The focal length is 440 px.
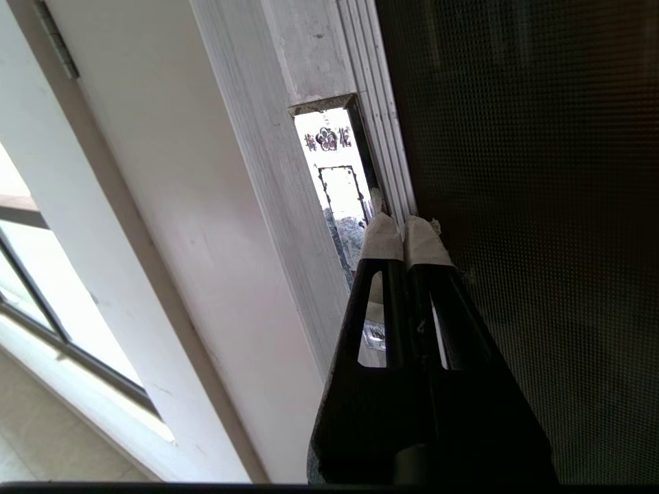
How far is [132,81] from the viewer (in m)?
0.534

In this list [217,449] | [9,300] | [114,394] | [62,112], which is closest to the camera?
[62,112]

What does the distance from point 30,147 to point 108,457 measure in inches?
69.08

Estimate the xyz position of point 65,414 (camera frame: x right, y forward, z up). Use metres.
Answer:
(-1.372, 2.412, -0.876)

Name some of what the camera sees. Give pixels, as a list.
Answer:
- chrome latch plate (338, 185)

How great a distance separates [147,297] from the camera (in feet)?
2.679

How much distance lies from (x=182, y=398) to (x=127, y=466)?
1.277 meters

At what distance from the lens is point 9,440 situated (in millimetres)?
2366

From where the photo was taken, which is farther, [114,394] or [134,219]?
[114,394]

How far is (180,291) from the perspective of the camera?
783 mm

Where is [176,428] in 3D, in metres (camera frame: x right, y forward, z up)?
(-0.393, 1.177, -0.470)

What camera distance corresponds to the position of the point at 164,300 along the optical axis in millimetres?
809

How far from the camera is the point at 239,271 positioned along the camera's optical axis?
60.6 cm

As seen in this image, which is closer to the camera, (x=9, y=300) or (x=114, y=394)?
(x=114, y=394)

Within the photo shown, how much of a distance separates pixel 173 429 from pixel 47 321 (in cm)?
123.9

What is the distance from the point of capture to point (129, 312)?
0.925 metres

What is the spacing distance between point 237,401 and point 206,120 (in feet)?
1.989

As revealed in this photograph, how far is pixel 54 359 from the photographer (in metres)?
2.002
